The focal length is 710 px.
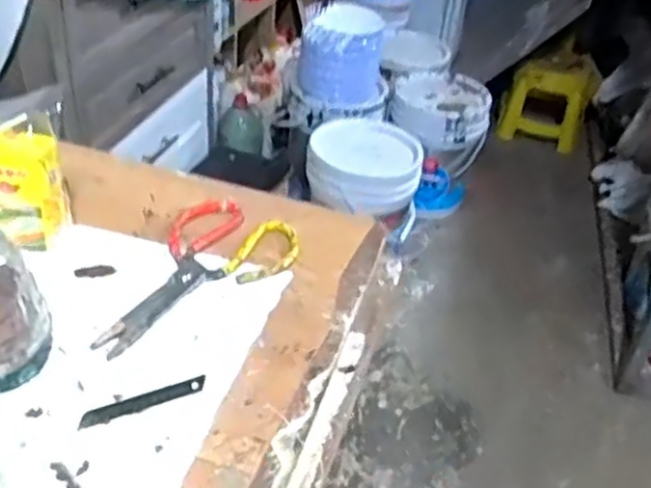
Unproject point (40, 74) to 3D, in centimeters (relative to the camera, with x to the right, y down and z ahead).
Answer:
(-50.1, -29.9, 128.1)

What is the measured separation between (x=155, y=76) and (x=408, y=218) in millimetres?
727

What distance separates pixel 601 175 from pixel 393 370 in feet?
3.95

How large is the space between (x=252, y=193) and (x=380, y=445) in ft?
2.95

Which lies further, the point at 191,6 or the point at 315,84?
the point at 315,84

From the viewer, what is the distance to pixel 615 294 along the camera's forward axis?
193.6 centimetres

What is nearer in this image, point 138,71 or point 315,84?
point 138,71

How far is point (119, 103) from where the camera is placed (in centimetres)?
151.3

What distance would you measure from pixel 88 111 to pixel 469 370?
1045mm

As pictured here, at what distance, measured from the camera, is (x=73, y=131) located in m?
1.42

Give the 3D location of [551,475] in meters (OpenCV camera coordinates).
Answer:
(0.499, 0.513, 1.548)

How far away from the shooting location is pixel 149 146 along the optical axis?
5.559 ft

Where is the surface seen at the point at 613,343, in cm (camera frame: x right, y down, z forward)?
(71.1, 24.6, 171.8)

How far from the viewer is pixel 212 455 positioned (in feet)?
1.72

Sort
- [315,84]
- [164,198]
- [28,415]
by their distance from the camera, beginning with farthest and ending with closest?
[315,84] > [164,198] > [28,415]

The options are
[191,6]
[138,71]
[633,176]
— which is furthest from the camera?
[633,176]

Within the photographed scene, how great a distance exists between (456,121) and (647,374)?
851 millimetres

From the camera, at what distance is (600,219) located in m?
2.33

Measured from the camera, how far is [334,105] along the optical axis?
6.652 ft

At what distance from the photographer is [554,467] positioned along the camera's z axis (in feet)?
5.11

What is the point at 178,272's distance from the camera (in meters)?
0.67

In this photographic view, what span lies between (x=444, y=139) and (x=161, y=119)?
784 mm

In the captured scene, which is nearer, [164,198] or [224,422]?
[224,422]
